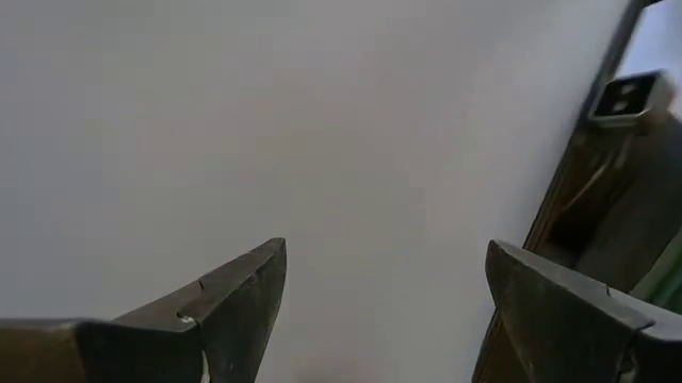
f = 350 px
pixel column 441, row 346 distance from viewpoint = 11 in.
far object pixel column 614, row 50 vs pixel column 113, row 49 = Pixel column 614, row 50.
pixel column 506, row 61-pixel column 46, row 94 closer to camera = Pixel column 46, row 94.
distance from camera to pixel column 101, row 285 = 8 in.
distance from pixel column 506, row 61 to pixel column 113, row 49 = 11 in.
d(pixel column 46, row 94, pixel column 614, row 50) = 18 in.
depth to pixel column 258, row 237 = 9 in.
